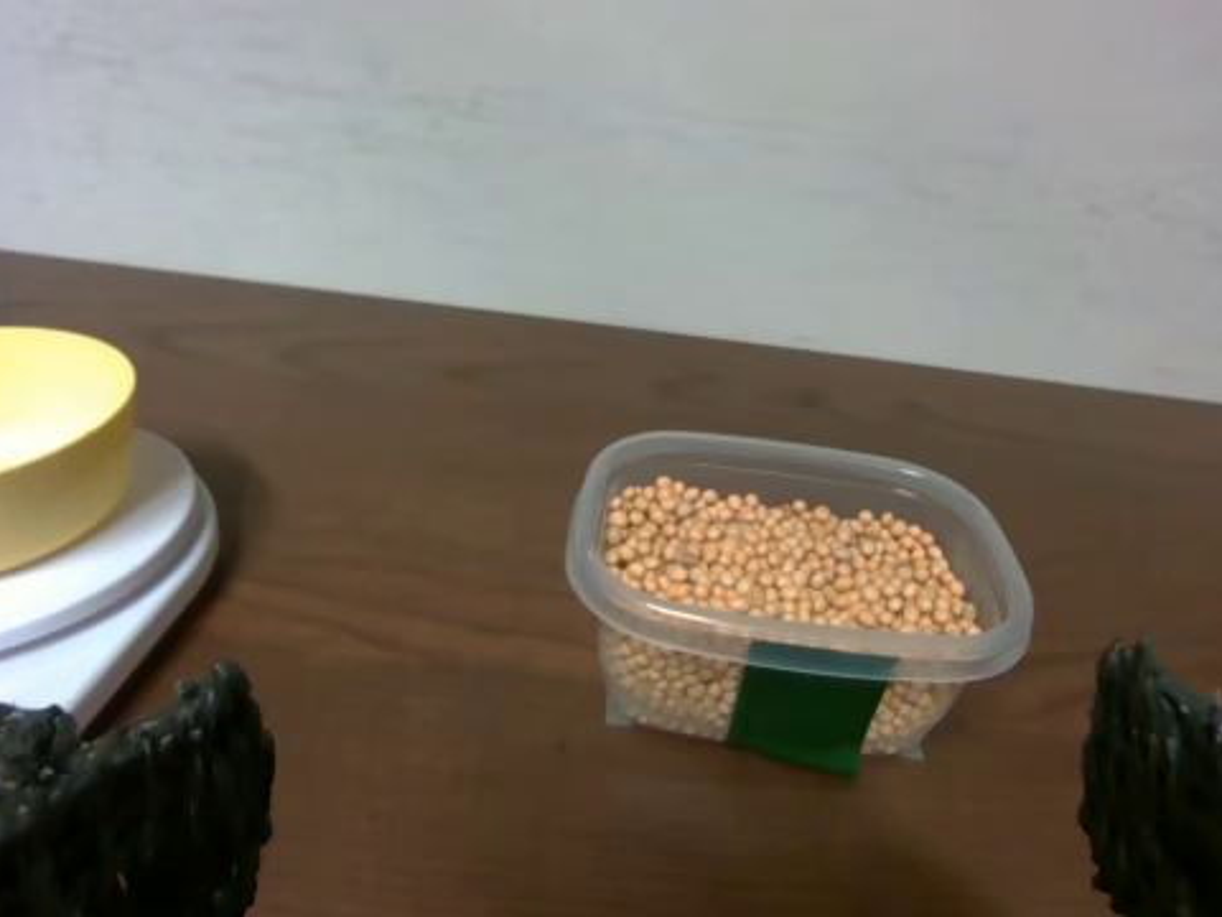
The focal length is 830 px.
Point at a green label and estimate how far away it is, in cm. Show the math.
Pixel: (805, 711)
Endpoints: (742, 686), (871, 718)
Apparent span = √((871 - 742)² + (718 - 686)²) = 133 px
Physical span ≈ 4.5 cm
Depth = focal length · physical span / apparent span = 830 · 4.5 / 133 = 28.1 cm
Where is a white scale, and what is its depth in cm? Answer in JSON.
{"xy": [31, 638], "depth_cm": 26.7}
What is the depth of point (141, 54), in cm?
52.8
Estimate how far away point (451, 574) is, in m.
0.364
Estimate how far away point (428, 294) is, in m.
0.608
